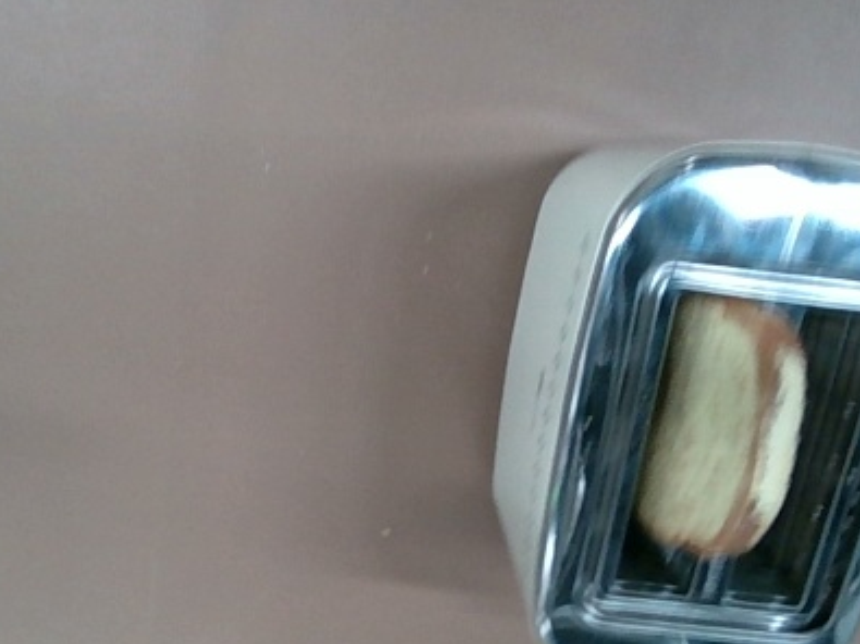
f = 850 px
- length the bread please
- 10.5 centimeters
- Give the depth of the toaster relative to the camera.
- 32.8 centimeters
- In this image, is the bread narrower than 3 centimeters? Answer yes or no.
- No
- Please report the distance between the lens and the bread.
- 33.0 centimeters
